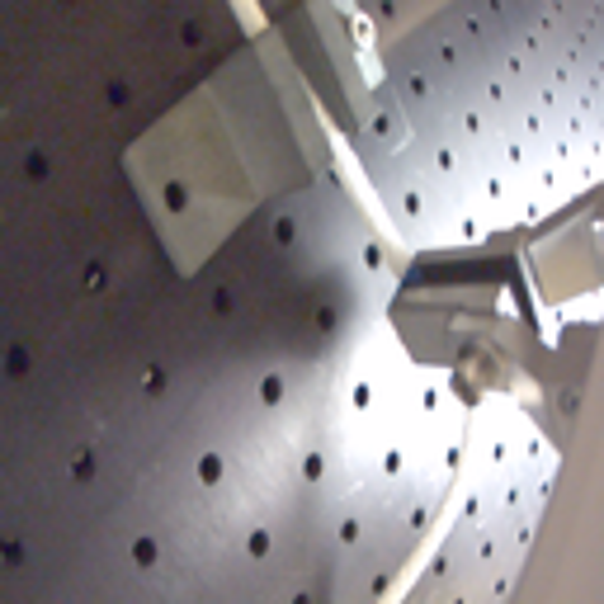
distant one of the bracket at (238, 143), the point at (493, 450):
the point at (493, 450)
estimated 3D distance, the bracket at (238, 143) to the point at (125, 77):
3.2cm
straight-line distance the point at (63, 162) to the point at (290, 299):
6.9cm
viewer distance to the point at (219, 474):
13.2cm
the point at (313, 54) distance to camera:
11.7cm
